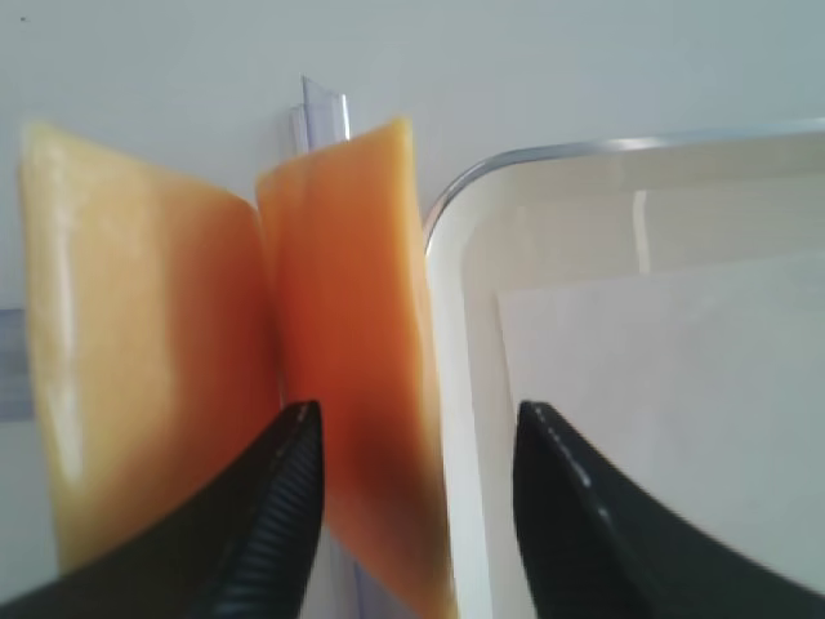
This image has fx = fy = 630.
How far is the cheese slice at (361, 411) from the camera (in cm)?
12.1
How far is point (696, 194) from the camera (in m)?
0.174
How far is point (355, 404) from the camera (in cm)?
11.9
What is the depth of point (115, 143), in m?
0.191
